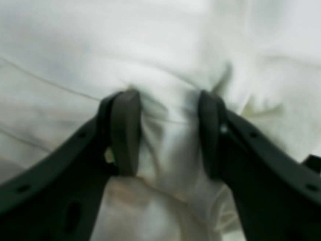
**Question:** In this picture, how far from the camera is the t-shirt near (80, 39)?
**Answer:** 12.5 cm

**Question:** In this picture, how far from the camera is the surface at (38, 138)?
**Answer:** 12.0 cm

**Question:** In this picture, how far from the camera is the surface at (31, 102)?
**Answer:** 12.1 cm

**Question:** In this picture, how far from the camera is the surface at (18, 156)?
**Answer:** 12.2 cm

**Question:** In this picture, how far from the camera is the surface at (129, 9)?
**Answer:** 12.8 cm

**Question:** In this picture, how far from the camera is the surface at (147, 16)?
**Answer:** 12.7 cm

